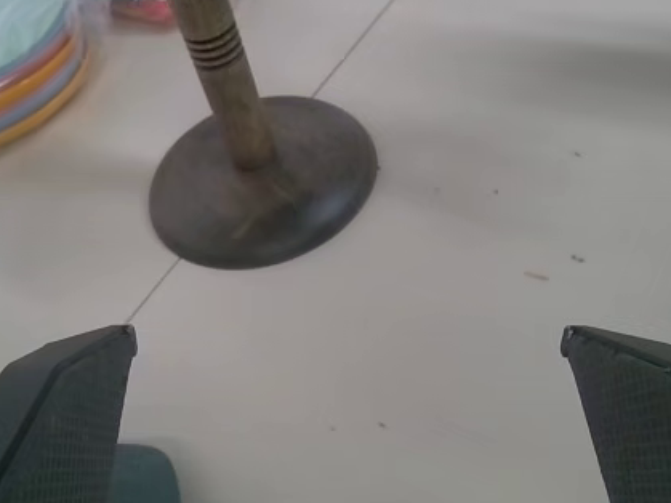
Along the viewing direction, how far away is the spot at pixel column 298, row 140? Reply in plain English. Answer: The distance between the lens and the spot at pixel column 298, row 140 is 15.9 inches.
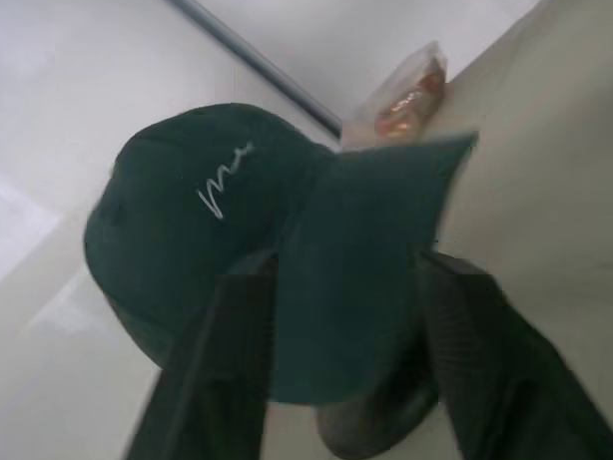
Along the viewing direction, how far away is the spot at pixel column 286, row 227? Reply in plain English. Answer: The distance between the lens and the spot at pixel column 286, row 227 is 8.7 inches.
